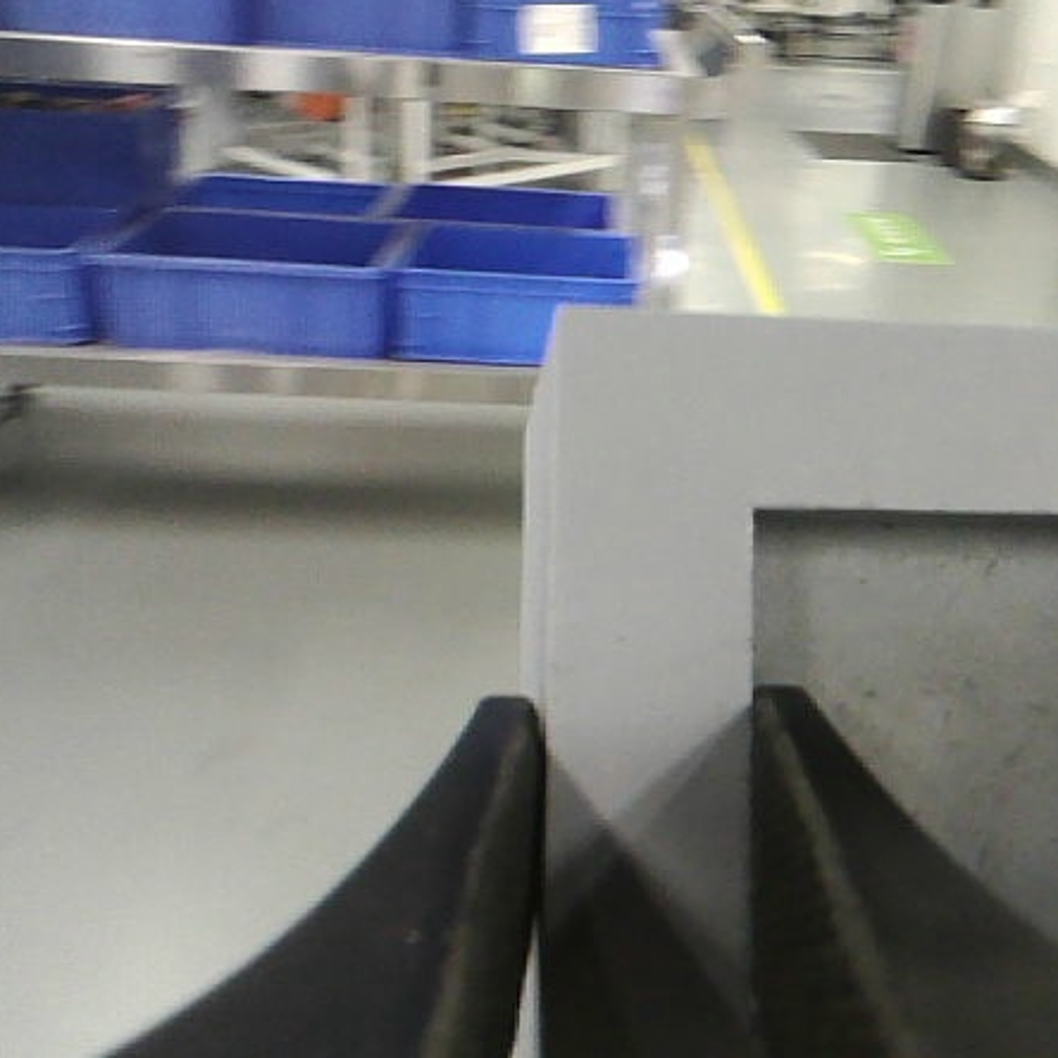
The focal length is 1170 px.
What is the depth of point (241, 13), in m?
1.828
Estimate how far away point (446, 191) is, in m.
2.488
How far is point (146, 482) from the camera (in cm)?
238.8
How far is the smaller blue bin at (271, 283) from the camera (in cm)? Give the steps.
Actual span ≈ 47.6 cm
Endpoints: (93, 275), (386, 289)
Span in pixels = √((386 − 93)² + (289 − 275)²) = 293 px
Depth = focal length × actual span / span in pixels = 1170 × 47.6 / 293 = 190.1 cm
